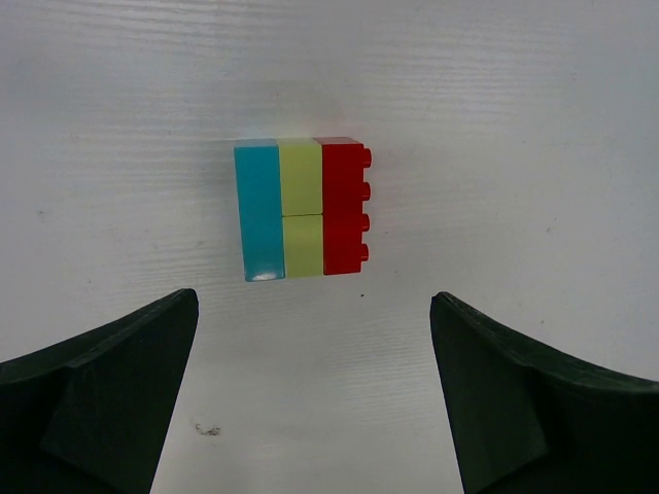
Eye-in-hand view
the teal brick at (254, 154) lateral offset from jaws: Left 2.5 cm.
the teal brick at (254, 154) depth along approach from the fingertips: 6.0 cm.
